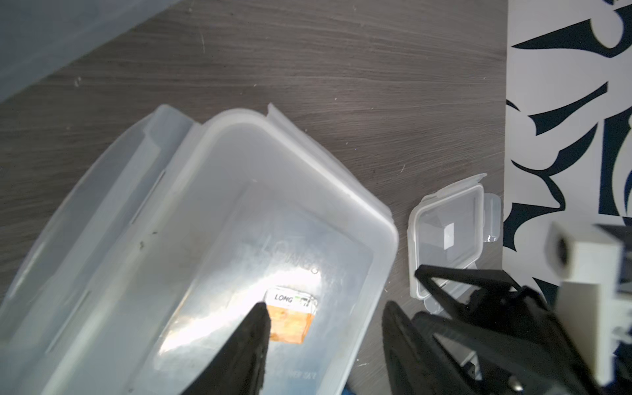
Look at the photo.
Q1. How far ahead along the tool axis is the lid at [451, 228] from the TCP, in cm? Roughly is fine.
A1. Roughly 25 cm

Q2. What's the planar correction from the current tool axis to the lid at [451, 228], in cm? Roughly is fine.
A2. Right 22 cm, down 14 cm

